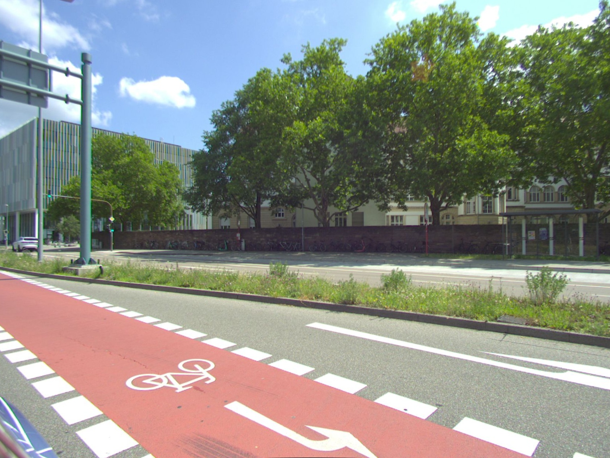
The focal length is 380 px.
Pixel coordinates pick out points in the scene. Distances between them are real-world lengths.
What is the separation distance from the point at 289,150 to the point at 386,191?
40.4 feet

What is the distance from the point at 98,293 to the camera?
31.3 ft

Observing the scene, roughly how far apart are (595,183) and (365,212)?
22178mm

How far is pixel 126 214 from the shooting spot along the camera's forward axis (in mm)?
58413

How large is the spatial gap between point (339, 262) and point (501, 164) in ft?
36.8

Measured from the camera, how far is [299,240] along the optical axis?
35563 millimetres

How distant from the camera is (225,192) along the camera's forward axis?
34736mm

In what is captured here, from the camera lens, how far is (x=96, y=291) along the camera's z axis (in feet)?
32.9

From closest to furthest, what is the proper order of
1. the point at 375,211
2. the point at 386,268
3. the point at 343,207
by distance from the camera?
1. the point at 386,268
2. the point at 343,207
3. the point at 375,211

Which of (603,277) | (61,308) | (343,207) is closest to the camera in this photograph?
(61,308)

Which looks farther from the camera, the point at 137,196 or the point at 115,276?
the point at 137,196

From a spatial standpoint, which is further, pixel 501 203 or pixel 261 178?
pixel 501 203

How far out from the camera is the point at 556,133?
21.8 m

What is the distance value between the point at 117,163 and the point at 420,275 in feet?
167

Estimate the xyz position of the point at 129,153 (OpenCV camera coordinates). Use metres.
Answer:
(-25.45, -10.64, 55.89)

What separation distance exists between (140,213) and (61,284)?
5007cm

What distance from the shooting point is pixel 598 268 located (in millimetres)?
15388

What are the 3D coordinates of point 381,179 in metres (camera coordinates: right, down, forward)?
(7.76, -4.88, 38.40)

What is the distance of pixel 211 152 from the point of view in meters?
37.8

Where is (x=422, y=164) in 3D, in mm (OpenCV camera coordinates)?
(8170, -4335, 26206)

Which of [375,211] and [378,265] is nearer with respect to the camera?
[378,265]

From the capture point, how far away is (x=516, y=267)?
17420mm

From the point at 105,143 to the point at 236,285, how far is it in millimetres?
51974
